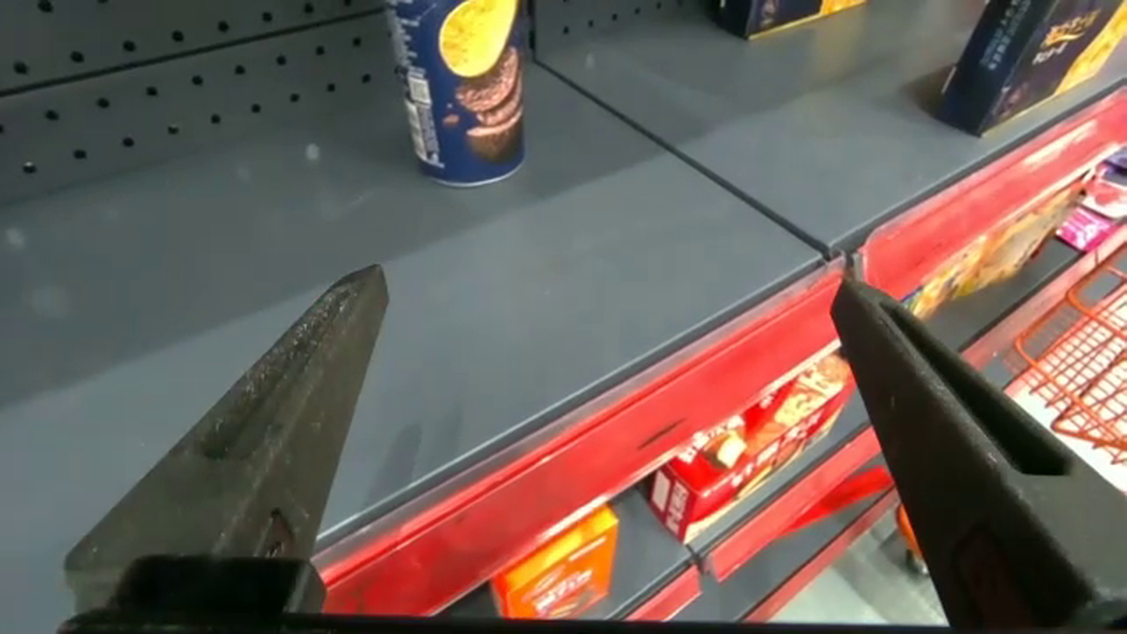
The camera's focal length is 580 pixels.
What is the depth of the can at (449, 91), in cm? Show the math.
Physical size: about 5.5 cm
Edges: (404, 93), (522, 90)
Apparent size = sqrt((522 - 404)^2 + (93 - 90)^2) = 118 px
Depth = focal length * physical size / apparent size = 580 * 5.5 / 118 = 27.0 cm
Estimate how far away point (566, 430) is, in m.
0.215
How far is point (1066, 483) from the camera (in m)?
0.076
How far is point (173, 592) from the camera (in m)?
0.064
